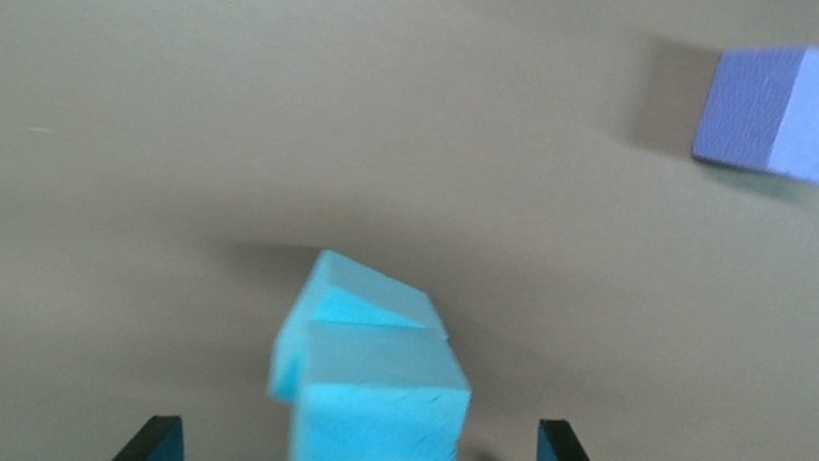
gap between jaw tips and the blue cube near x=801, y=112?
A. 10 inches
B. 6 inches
A

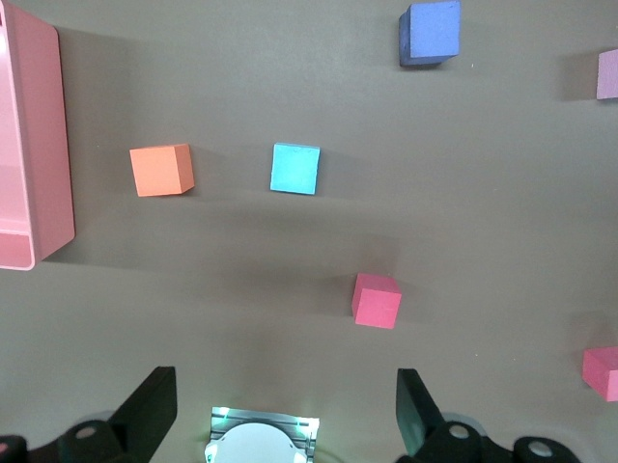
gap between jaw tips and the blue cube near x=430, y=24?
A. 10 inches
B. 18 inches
B

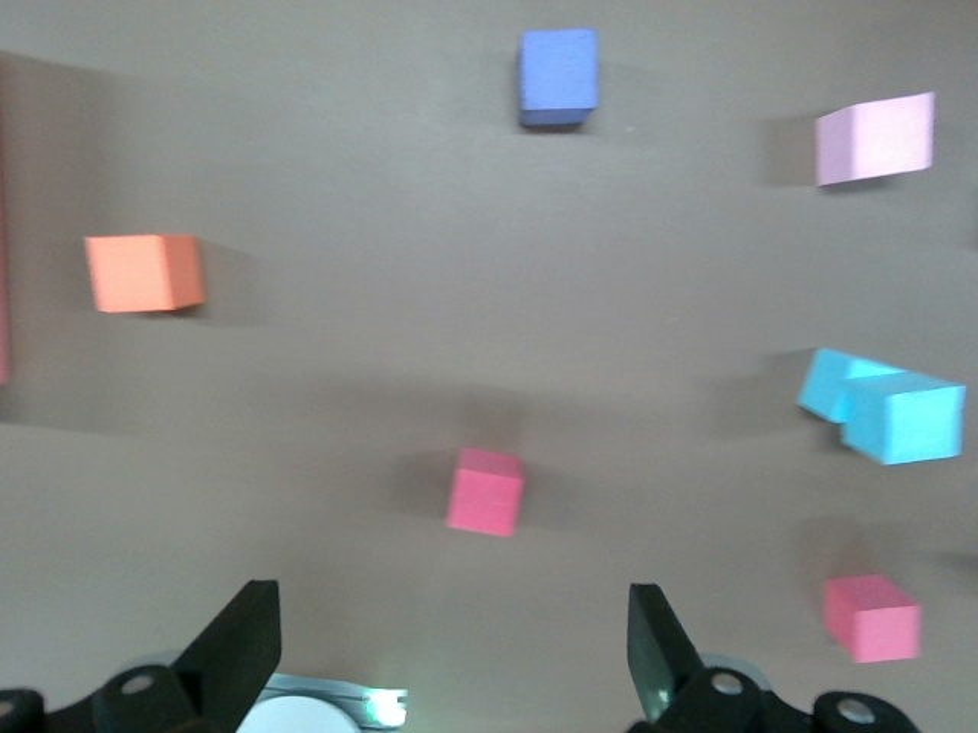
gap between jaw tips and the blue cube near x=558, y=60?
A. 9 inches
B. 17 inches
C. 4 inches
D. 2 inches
B

